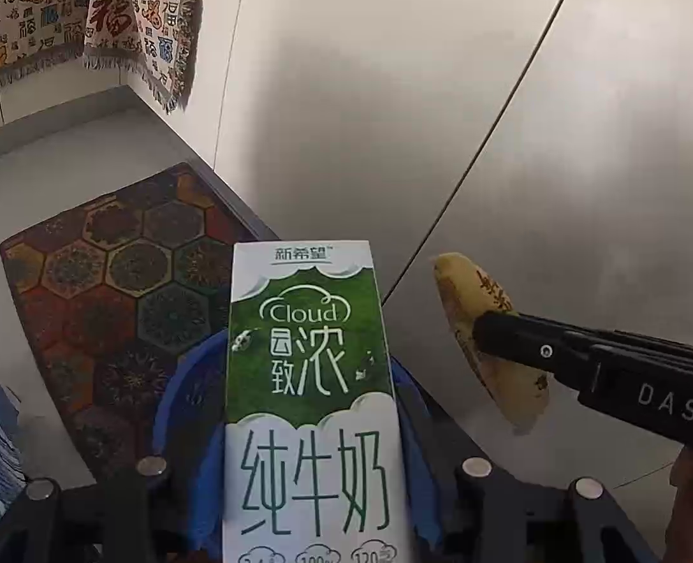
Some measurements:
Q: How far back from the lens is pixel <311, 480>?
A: approximately 3.5 inches
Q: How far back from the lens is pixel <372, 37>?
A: approximately 14.1 inches
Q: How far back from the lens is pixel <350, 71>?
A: approximately 15.7 inches
